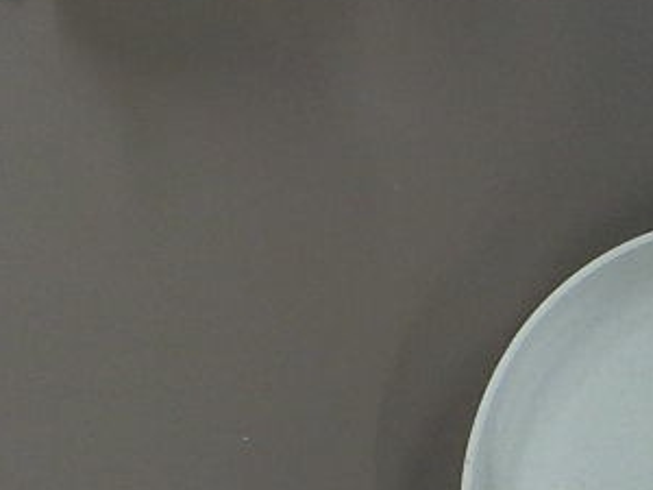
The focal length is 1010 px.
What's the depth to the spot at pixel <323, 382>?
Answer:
It's about 36.8 cm away.
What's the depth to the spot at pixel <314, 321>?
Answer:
It's about 36.9 cm away.
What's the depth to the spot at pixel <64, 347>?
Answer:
It's about 36.7 cm away.
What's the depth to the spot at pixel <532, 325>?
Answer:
It's about 35.0 cm away.
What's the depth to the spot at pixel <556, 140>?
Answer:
It's about 37.6 cm away.
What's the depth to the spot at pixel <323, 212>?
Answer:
It's about 37.2 cm away.
